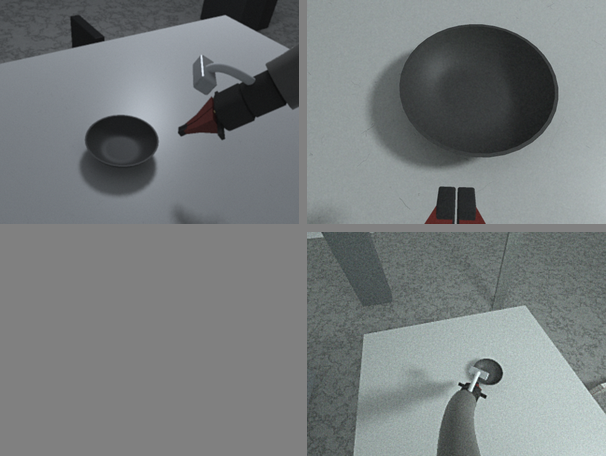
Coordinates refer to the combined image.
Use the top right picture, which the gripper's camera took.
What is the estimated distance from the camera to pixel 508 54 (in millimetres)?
224

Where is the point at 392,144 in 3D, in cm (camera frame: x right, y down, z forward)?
(-5.8, 3.0, 19.7)

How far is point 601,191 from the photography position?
0.179 m

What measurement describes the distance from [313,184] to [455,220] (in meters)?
0.120

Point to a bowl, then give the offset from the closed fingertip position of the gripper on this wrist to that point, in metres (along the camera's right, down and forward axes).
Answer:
(479, 90), offset (0.022, -0.059, 0.118)

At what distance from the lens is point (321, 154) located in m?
0.193

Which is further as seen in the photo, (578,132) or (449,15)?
(449,15)

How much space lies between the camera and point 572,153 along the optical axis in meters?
0.194

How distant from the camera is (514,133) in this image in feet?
0.615

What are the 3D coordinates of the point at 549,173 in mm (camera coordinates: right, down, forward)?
(79, 52, 186)

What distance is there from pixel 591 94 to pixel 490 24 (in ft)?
0.451

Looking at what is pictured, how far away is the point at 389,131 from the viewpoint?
0.665ft

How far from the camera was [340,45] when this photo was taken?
250 mm

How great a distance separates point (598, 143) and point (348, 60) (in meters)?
0.264

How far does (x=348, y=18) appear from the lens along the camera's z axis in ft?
0.884

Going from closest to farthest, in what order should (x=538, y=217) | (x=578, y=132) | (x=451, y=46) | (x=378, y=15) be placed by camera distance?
(x=538, y=217) → (x=578, y=132) → (x=451, y=46) → (x=378, y=15)

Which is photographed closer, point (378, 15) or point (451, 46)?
point (451, 46)

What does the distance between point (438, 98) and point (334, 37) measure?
15.0cm
